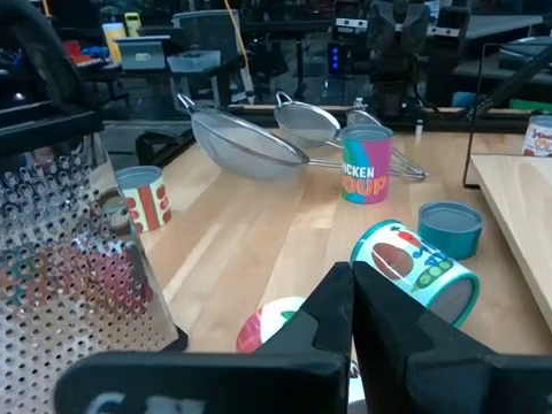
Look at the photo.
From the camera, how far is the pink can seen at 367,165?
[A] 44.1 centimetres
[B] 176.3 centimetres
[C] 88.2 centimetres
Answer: [A]
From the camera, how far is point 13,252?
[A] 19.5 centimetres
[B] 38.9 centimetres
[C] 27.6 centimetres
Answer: [A]
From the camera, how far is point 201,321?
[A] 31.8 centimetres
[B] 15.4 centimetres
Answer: [A]
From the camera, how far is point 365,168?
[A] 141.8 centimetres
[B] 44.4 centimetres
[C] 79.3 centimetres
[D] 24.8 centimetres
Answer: [B]
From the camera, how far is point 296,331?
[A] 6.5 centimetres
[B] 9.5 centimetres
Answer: [A]
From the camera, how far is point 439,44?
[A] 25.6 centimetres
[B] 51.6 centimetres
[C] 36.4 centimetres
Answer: [B]
